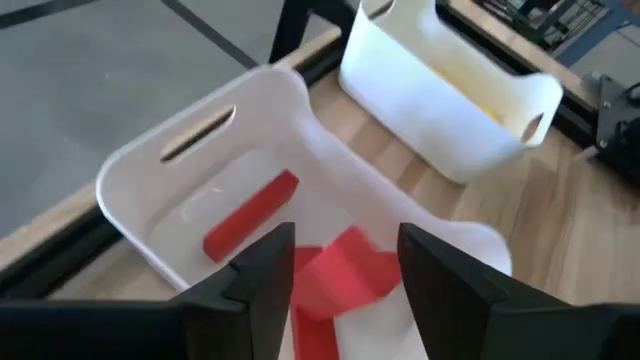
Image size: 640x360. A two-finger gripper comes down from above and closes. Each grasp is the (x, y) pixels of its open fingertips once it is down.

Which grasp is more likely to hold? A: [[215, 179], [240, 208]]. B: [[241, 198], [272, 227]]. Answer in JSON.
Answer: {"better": "B", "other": "finger_hits_object"}

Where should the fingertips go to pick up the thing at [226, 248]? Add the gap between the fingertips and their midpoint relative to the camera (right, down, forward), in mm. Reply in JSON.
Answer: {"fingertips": [[233, 198], [271, 235]], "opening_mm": 38, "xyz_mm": [-49, 24, 230]}

